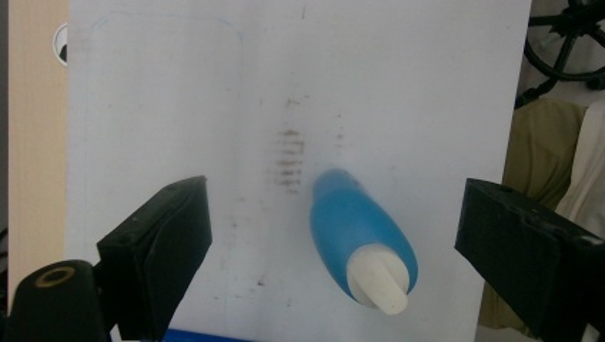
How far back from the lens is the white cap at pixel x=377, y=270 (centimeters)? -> 16.3cm.
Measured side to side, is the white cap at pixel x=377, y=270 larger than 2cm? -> Yes.
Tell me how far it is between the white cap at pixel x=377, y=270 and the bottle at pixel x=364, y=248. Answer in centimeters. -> 1.6cm.
